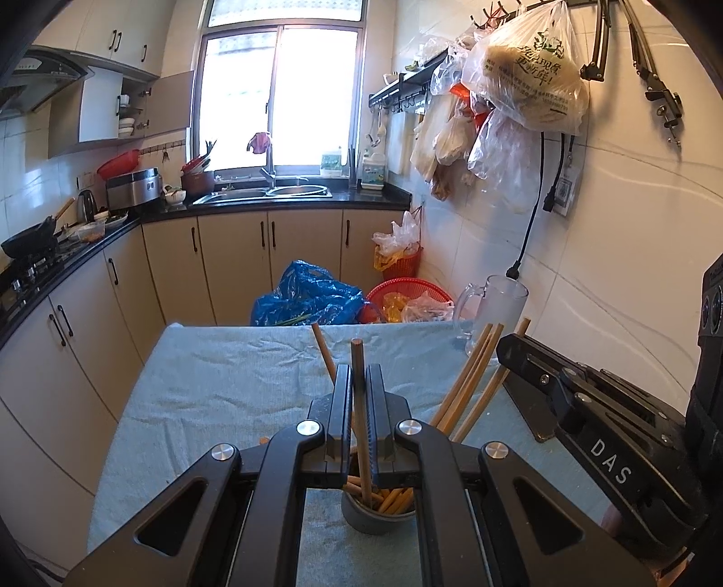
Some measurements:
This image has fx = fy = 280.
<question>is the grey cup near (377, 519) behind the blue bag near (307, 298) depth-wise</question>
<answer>no</answer>
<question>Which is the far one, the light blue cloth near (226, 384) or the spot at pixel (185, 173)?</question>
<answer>the spot at pixel (185, 173)</answer>
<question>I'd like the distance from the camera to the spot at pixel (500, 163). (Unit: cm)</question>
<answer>53.5 cm</answer>
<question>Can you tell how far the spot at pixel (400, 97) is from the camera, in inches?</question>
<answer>45.8 in</answer>
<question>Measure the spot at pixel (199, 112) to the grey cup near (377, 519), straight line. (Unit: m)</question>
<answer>2.179 m</answer>
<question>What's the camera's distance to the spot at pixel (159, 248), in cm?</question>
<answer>118.4 cm</answer>
